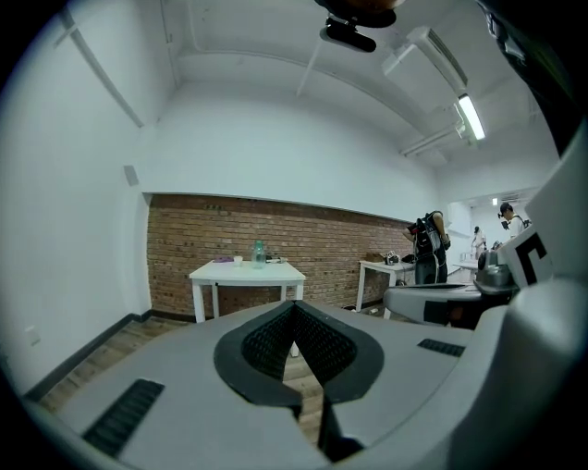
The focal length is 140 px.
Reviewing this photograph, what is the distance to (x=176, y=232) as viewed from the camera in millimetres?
1244

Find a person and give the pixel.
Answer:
(427, 249)

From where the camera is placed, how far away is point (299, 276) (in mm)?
1008

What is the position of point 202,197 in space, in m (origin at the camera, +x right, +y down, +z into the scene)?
(-1.003, -0.409, 1.331)

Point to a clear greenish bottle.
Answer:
(258, 253)

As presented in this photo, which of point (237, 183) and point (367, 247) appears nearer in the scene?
point (237, 183)

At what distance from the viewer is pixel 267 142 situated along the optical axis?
140.5cm

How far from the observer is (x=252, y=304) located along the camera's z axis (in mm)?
1467

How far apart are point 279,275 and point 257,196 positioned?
827mm

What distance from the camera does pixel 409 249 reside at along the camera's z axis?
7.509 ft

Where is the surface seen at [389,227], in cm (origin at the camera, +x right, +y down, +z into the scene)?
(163.5, -13.3, 211.4)

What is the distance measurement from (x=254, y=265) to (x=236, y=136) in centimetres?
140.2

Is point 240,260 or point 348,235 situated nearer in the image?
point 240,260

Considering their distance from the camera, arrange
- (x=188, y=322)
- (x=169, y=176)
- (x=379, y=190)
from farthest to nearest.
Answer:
(x=379, y=190)
(x=188, y=322)
(x=169, y=176)

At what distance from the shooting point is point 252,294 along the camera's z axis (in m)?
1.469

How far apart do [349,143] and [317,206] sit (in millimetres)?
1099

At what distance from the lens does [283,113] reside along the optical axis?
1.461 meters

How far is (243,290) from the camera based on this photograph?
1.440 metres

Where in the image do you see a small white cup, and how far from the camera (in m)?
(238, 260), 1.121 m

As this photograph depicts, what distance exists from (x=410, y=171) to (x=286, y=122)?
2.618 meters
